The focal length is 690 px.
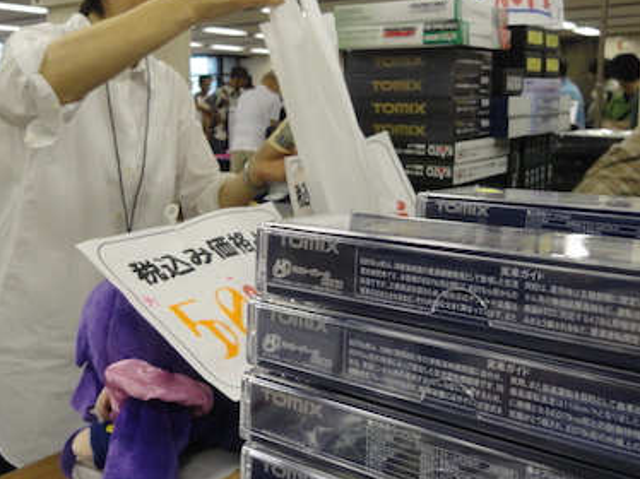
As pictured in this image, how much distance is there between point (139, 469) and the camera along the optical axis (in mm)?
580

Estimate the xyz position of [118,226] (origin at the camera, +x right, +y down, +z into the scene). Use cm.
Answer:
(-35, -2, 116)

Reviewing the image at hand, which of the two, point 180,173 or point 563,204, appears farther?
point 180,173

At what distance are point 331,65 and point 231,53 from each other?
1779 cm

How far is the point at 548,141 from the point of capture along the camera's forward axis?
80.5 inches

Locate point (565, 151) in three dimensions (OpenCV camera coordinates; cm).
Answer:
(57, -21, 163)

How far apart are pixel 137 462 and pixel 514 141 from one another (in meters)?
1.49

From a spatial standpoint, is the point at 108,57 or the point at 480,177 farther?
the point at 480,177

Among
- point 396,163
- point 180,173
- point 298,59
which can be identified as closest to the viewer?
point 298,59

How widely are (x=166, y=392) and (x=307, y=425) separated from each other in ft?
0.64

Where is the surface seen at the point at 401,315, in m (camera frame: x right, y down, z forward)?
(0.05, 0.04, 0.40)

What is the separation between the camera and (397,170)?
40.9 inches

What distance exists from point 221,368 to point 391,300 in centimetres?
25

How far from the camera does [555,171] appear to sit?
167 centimetres

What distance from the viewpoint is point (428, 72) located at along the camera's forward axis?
58.0 inches

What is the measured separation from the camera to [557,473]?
0.36m

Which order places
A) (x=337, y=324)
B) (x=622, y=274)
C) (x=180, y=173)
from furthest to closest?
(x=180, y=173) → (x=337, y=324) → (x=622, y=274)

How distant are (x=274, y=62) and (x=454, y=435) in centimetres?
49

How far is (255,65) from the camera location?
1862 cm

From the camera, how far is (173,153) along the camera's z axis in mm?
1245

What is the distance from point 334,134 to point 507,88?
1077 millimetres

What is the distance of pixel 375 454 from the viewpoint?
424 millimetres

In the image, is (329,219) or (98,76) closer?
(329,219)
